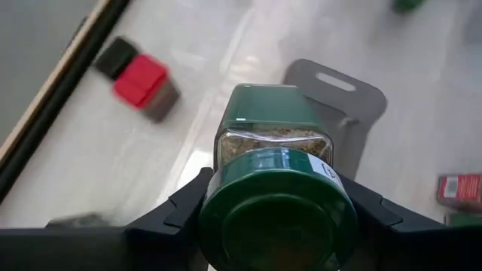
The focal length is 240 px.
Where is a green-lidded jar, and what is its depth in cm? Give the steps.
Position in the image: (279, 226)
Edge pixels: (201, 209), (354, 209)
Size in the image = 354 - 201 = 153 px
Actual size ~ 4.0 cm
Distance = focal length * actual size / size in the image = 240 * 4.0 / 153 = 6.3 cm
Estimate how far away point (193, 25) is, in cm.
41.2
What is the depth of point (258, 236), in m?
0.07
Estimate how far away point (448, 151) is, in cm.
39.1
